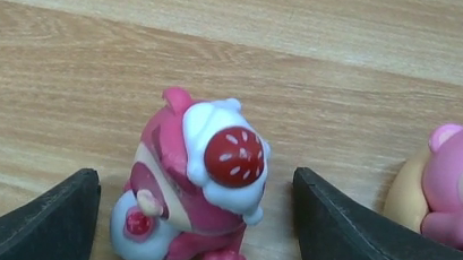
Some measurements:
Is the small pink toy at pixel (x=188, y=206) inside 2 cm of the manipulator's finger tips?
no
